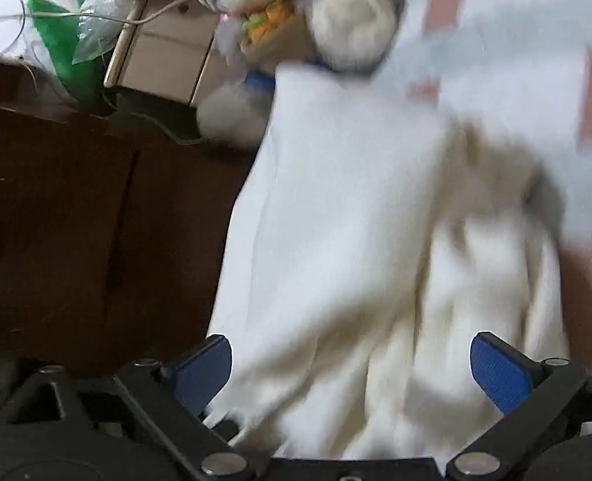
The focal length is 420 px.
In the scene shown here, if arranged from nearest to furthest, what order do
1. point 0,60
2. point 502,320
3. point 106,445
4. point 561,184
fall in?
point 106,445
point 502,320
point 561,184
point 0,60

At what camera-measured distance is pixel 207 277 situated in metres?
0.57

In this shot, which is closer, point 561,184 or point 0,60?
point 561,184

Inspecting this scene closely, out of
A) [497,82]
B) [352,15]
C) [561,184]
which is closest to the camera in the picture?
[561,184]

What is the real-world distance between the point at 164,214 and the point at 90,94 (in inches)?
11.93

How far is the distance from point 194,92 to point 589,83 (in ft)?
2.12

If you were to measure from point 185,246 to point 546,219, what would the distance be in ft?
1.45

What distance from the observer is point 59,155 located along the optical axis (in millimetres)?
487

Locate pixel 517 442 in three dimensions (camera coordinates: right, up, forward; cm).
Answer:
(3.5, -3.3, 5.8)

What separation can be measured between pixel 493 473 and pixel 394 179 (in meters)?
0.14

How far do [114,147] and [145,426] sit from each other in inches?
19.75

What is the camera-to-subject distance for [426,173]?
0.18 metres

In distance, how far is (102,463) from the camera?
2.19 inches

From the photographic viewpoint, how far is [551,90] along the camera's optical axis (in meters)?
0.25

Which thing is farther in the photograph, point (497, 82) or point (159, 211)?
point (159, 211)

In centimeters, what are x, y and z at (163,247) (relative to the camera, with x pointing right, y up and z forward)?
(-17.5, -0.9, 55.1)

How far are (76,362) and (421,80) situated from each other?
57.4 cm

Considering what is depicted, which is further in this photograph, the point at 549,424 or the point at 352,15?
the point at 352,15

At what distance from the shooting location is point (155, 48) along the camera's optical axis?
0.69 m

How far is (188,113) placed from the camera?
69.5cm

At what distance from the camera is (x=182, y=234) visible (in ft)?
1.82

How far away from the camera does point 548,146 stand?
0.24 m

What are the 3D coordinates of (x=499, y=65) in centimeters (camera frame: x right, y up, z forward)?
(16.1, 14.4, 30.3)
